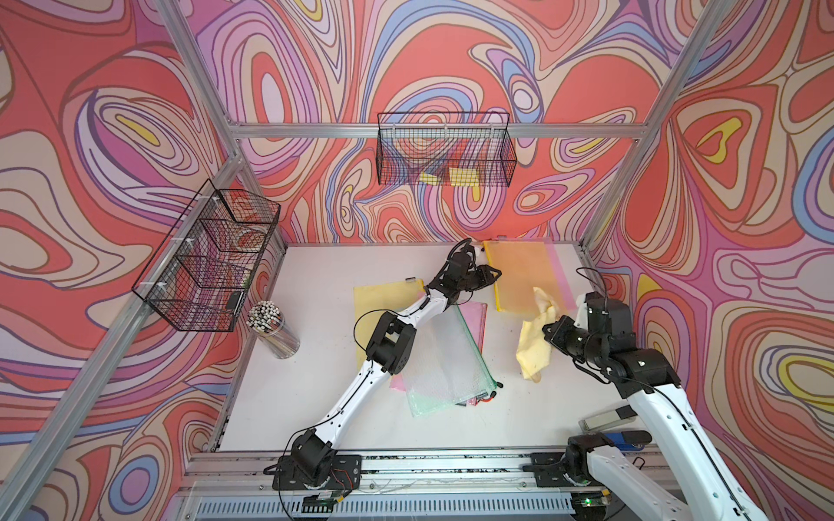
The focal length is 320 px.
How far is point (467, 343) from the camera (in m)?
0.96
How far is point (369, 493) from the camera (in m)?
0.72
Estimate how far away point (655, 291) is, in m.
0.94
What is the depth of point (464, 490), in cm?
73.1
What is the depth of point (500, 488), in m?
0.74
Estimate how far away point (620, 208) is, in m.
1.06
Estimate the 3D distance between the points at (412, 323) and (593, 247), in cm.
86.7
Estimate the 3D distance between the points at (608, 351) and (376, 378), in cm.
46.9
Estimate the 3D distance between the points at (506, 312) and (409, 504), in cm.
58.7
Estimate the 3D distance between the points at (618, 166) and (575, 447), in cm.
85.3
